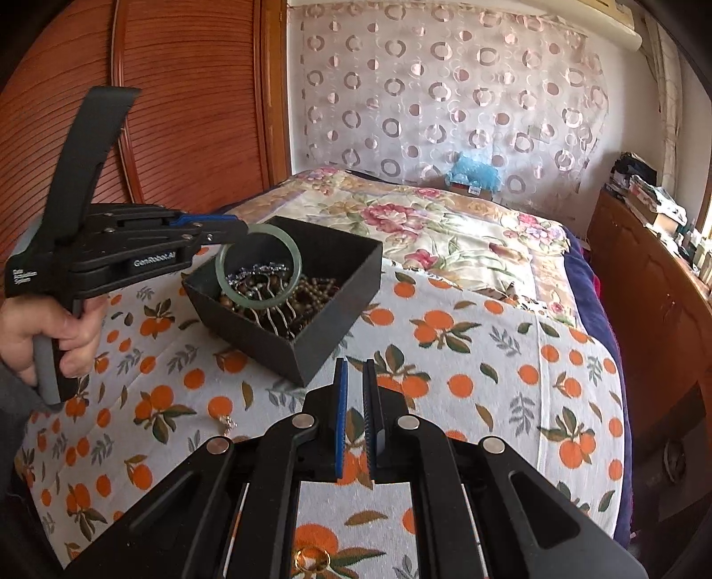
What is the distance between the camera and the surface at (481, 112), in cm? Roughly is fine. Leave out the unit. 137
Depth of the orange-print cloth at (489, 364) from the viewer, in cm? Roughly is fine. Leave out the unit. 20
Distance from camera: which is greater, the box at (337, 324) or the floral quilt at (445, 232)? floral quilt
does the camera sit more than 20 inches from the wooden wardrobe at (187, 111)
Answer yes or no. yes
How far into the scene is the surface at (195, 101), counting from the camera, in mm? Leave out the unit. 697
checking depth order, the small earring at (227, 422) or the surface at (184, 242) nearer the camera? surface at (184, 242)
